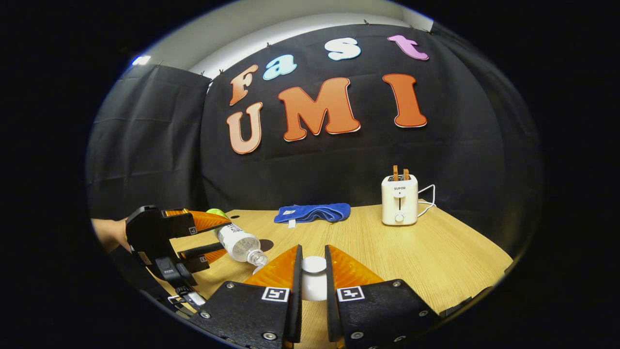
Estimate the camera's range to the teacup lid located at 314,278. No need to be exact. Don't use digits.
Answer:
ten centimetres
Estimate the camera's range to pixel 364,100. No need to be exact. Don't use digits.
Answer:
fifty-six centimetres
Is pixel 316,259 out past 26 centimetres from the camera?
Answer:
no
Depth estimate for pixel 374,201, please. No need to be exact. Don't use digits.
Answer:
sixty-five centimetres
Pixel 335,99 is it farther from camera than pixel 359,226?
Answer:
yes
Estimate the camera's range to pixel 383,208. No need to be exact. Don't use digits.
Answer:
forty-five centimetres
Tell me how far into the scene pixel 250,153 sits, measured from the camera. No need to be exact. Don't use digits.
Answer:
eighty-two centimetres
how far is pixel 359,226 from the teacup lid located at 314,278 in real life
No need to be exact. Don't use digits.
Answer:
forty-three centimetres
